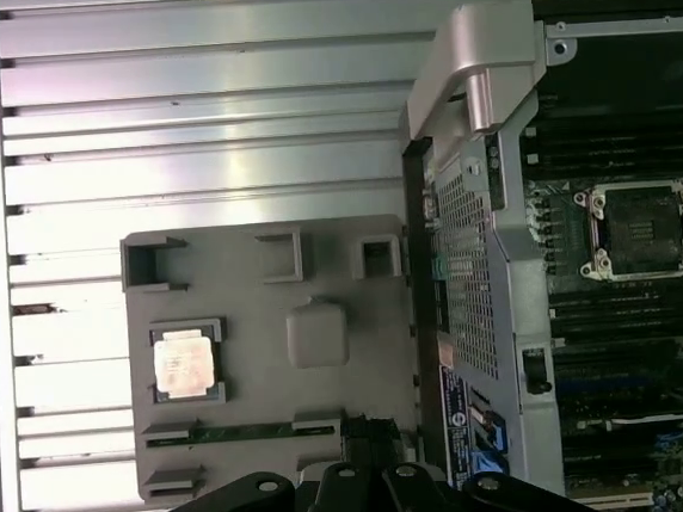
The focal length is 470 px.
What's the depth of point (213, 319) in this frame? Measure in cm. 35.3
how far is point (164, 49) from point (266, 124) in real life
Measure in cm. 10.4
If I'm looking through this camera, how far away is point (57, 493)? Measure in cm. 36.3
Based on this photo, what's the distance between point (213, 319) and point (642, 49)? Measure in cm. 31.6
Estimate, in the real 3D scene, the distance from point (57, 493) to point (244, 92). Measure in cm. 34.9
Camera distance of point (185, 31)? Measure in cm. 38.0
Camera-to-point (266, 124) range? Measure in cm. 37.9
